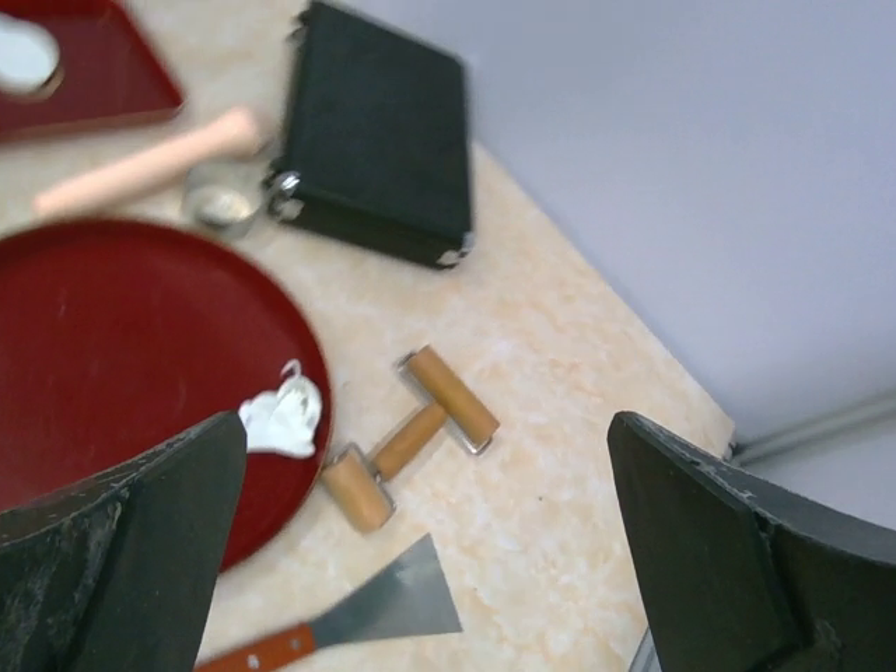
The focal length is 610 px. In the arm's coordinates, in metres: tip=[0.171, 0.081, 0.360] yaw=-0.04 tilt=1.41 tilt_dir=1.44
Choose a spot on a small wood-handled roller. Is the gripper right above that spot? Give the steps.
Small wood-handled roller: pixel (354, 476)
Going straight down, the gripper lands at: (186, 590)
Offset right in the image ≈ 0.105 m
Offset up in the image ≈ 0.087 m
Image right, in the arm's axes = (cos(yaw), sin(yaw)) = (cos(-0.04), sin(-0.04)) = (0.999, -0.040)
Image up, in the arm's axes = (-sin(yaw), cos(yaw)) = (0.040, 0.999)
Move = offset right * image right + offset up * image up = 0.105 * (0.999, -0.040) + 0.087 * (0.040, 0.999) = (0.108, 0.083) m
Target = tip + move = (0.171, 0.081) + (0.108, 0.083) = (0.279, 0.164) m
Distance to move = sqrt(0.108^2 + 0.083^2) = 0.136 m
Lined up (within 0.02 m)? 0.136 >= 0.02, so no
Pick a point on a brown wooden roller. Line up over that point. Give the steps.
Brown wooden roller: pixel (433, 374)
Going straight down, the gripper lands at: (186, 590)
Offset right in the image ≈ 0.179 m
Offset up in the image ≈ 0.199 m
Image right, in the arm's axes = (cos(yaw), sin(yaw)) = (cos(-0.04), sin(-0.04)) = (0.999, -0.040)
Image up, in the arm's axes = (-sin(yaw), cos(yaw)) = (0.040, 0.999)
Move = offset right * image right + offset up * image up = 0.179 * (0.999, -0.040) + 0.199 * (0.040, 0.999) = (0.187, 0.192) m
Target = tip + move = (0.171, 0.081) + (0.187, 0.192) = (0.358, 0.273) m
Distance to move = sqrt(0.187^2 + 0.192^2) = 0.268 m
Lined up before moving (within 0.02 m)? 0.268 >= 0.02, so no
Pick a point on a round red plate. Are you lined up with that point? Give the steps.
Round red plate: pixel (104, 329)
Going straight down, the gripper lands at: (186, 590)
Offset right in the image ≈ -0.098 m
Offset up in the image ≈ 0.185 m
Image right, in the arm's axes = (cos(yaw), sin(yaw)) = (cos(-0.04), sin(-0.04)) = (0.999, -0.040)
Image up, in the arm's axes = (-sin(yaw), cos(yaw)) = (0.040, 0.999)
Move = offset right * image right + offset up * image up = -0.098 * (0.999, -0.040) + 0.185 * (0.040, 0.999) = (-0.091, 0.189) m
Target = tip + move = (0.171, 0.081) + (-0.091, 0.189) = (0.080, 0.270) m
Distance to move = sqrt((-0.091)^2 + 0.189^2) = 0.210 m
Lined up (within 0.02 m)? 0.210 >= 0.02, so no
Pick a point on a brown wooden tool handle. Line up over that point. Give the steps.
Brown wooden tool handle: pixel (401, 448)
Going straight down, the gripper lands at: (186, 590)
Offset right in the image ≈ 0.147 m
Offset up in the image ≈ 0.120 m
Image right, in the arm's axes = (cos(yaw), sin(yaw)) = (cos(-0.04), sin(-0.04)) = (0.999, -0.040)
Image up, in the arm's axes = (-sin(yaw), cos(yaw)) = (0.040, 0.999)
Move = offset right * image right + offset up * image up = 0.147 * (0.999, -0.040) + 0.120 * (0.040, 0.999) = (0.152, 0.114) m
Target = tip + move = (0.171, 0.081) + (0.152, 0.114) = (0.323, 0.195) m
Distance to move = sqrt(0.152^2 + 0.114^2) = 0.190 m
Lined up before moving (within 0.02 m)? 0.190 >= 0.02, so no
